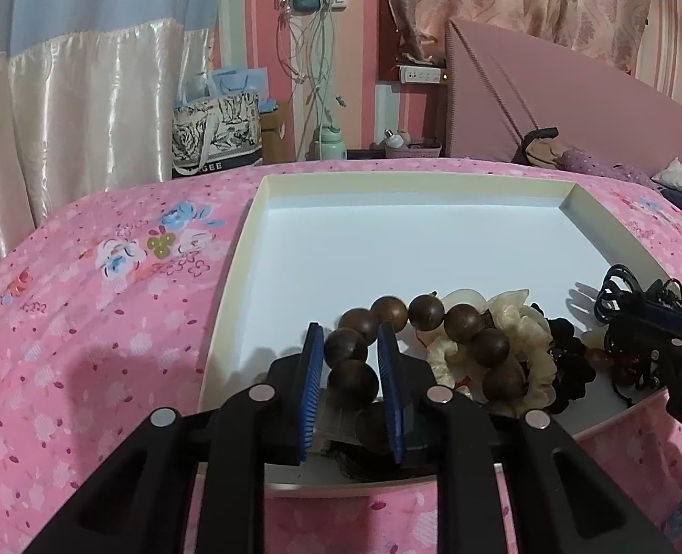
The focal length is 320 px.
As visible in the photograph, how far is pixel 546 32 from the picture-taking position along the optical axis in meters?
0.79

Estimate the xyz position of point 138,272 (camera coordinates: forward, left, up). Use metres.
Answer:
(0.207, 0.149, 0.001)

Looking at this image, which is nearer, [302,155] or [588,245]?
[588,245]

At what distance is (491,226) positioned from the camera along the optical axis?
260 millimetres

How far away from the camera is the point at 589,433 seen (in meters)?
0.11

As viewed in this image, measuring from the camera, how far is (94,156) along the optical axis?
389 mm

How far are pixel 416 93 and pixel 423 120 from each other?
10.8cm

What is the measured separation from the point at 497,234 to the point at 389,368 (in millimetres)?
207

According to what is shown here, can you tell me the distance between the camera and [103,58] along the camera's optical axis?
1.047 feet

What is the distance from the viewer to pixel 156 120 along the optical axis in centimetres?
45.0

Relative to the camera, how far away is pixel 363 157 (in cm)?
107.7

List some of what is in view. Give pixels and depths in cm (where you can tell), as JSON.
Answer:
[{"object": "cream scrunchie", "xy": [522, 333], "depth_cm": 13.4}, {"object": "green bottle", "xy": [331, 147], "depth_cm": 101.6}, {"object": "white shallow tray", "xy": [402, 245], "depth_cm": 23.9}, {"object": "patterned bag", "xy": [215, 135], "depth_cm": 60.9}, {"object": "brown wooden bead bracelet", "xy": [464, 322]}, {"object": "pink headboard", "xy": [559, 97], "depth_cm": 88.0}]

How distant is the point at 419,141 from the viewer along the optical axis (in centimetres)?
107.3

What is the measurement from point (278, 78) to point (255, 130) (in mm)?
381

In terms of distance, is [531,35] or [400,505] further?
[531,35]

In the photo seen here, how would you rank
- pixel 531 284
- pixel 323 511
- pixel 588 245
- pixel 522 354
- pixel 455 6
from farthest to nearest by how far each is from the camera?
1. pixel 455 6
2. pixel 588 245
3. pixel 531 284
4. pixel 522 354
5. pixel 323 511

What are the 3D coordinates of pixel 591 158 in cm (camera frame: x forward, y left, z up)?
(78.0, -82.9, 37.7)

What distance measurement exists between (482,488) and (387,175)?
9.96 inches
